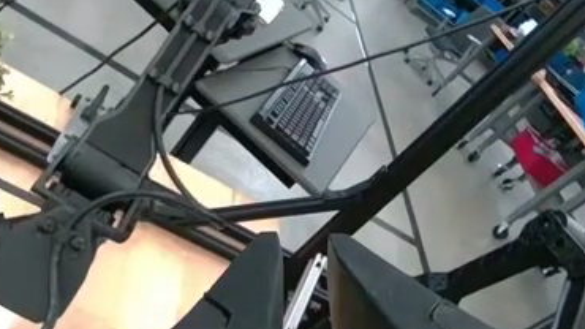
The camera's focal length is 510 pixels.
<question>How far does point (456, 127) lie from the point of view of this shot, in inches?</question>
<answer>29.8</answer>
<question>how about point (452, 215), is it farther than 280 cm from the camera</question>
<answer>Yep.</answer>
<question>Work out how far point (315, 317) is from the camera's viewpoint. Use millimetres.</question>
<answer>975</answer>
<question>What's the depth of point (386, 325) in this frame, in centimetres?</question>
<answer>7.1</answer>
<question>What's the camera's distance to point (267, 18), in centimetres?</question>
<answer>140.4</answer>
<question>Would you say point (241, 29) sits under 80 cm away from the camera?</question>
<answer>Yep.</answer>
